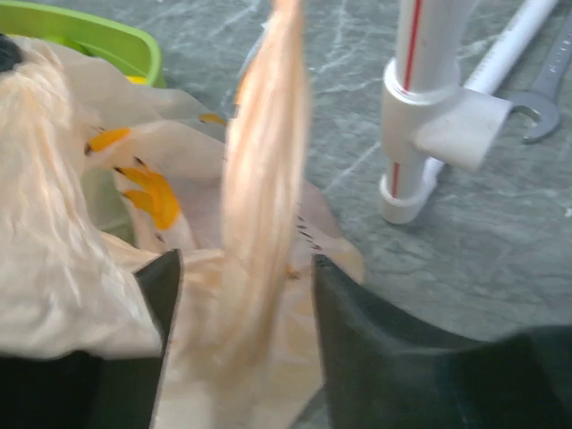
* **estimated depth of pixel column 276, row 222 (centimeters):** 13.3
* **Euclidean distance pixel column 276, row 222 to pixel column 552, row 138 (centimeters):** 32.2
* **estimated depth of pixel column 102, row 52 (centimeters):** 44.0
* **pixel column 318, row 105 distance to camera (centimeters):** 40.5
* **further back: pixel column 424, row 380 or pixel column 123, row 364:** pixel column 123, row 364
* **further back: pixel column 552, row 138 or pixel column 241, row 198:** pixel column 552, row 138
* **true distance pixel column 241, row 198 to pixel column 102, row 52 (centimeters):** 41.5
